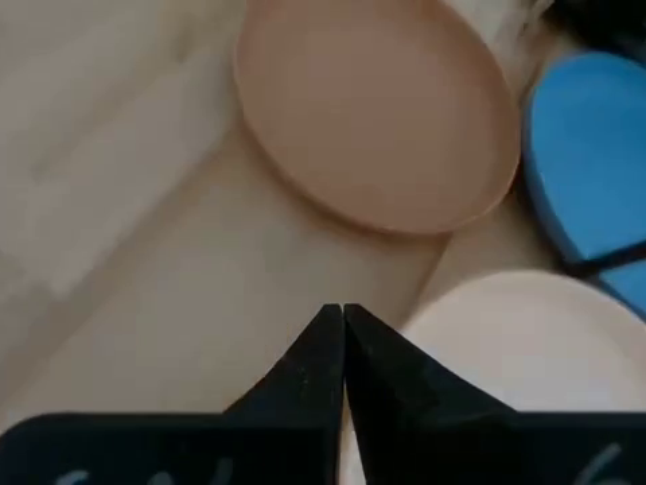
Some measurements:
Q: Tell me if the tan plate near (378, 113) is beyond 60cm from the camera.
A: no
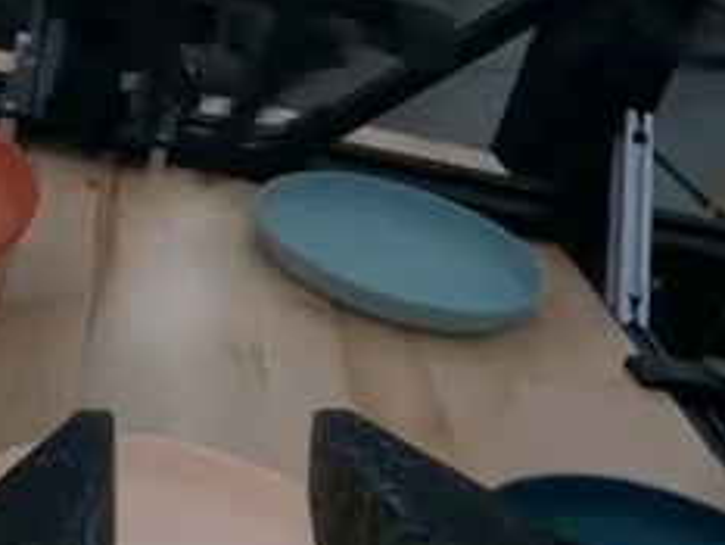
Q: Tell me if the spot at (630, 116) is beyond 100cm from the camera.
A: no
